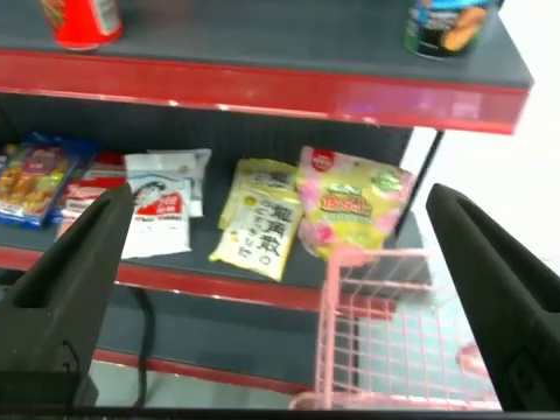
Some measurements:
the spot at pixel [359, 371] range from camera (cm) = 96.8
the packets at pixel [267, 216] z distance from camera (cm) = 73.5
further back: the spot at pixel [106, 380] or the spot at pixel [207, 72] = spot at pixel [106, 380]
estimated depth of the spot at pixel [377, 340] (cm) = 106.6
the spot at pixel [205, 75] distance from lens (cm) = 35.1
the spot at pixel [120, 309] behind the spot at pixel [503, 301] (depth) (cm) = 93.6
